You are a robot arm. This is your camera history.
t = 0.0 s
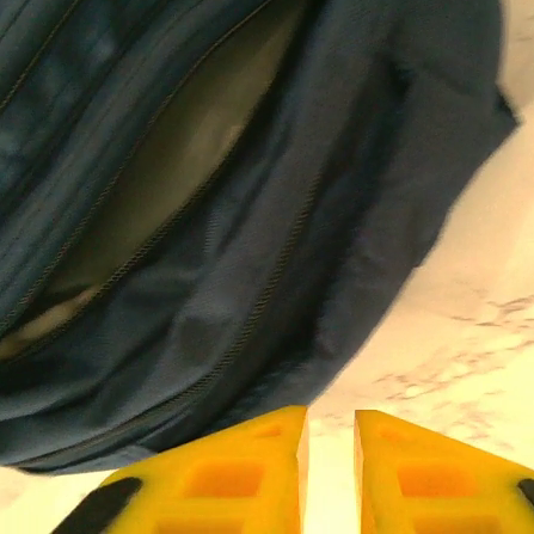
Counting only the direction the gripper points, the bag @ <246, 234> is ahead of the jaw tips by 4.2 centimetres.
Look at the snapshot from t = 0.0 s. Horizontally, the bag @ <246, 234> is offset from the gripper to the left.
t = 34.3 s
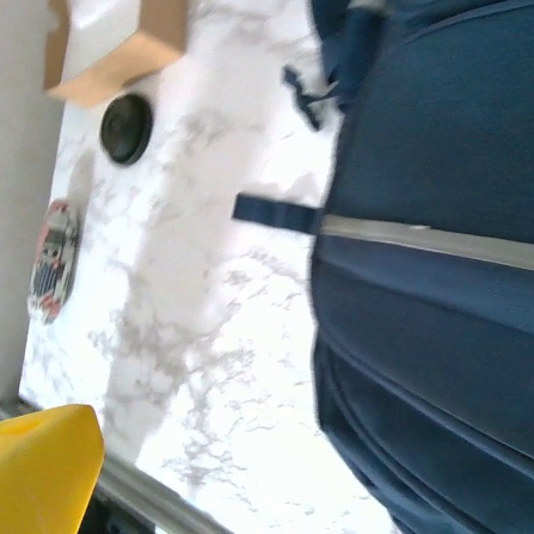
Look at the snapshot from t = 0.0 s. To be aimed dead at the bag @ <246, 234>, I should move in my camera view up.
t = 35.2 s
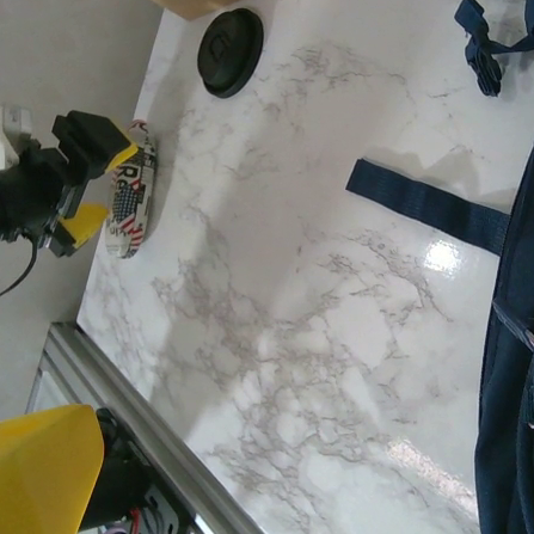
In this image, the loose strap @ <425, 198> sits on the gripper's right.
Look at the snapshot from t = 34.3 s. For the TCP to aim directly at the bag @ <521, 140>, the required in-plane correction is 7.1 centimetres to the right and 3.6 centimetres up.
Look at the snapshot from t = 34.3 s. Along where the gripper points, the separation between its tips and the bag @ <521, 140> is 11.0 centimetres.
